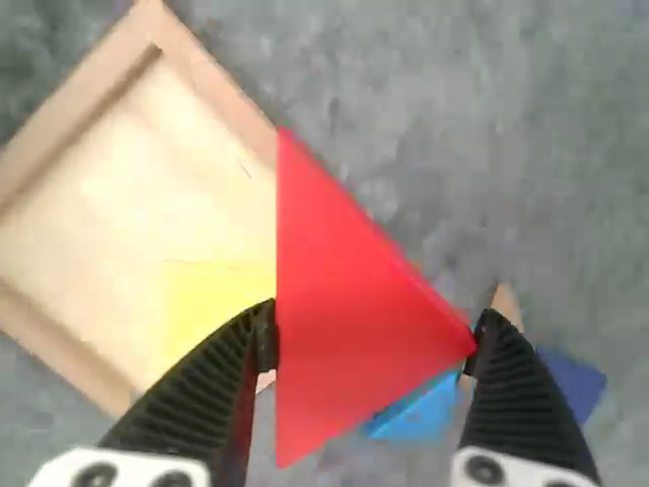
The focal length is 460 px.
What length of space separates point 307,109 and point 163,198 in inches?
2.32

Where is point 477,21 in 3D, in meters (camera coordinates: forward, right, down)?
(0.151, 0.047, -0.073)

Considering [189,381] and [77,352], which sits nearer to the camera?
[189,381]

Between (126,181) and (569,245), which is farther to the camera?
(569,245)

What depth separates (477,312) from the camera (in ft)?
0.605

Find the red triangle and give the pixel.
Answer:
(335,264)

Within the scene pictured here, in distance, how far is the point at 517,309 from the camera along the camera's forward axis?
0.592 ft

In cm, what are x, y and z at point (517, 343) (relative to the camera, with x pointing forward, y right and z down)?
(11.0, 4.4, 2.4)

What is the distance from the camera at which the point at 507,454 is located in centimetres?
7.8

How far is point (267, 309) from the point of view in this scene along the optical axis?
4.68 inches

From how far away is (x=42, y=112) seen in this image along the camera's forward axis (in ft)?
0.473

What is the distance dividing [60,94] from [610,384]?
0.786 ft

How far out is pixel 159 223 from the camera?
0.534 ft

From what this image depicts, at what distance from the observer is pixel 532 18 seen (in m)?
0.151

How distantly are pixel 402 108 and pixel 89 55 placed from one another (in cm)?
10.3

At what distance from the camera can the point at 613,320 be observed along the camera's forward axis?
19.0 centimetres

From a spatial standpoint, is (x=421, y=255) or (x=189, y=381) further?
(x=421, y=255)

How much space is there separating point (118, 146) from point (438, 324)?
11.8 cm
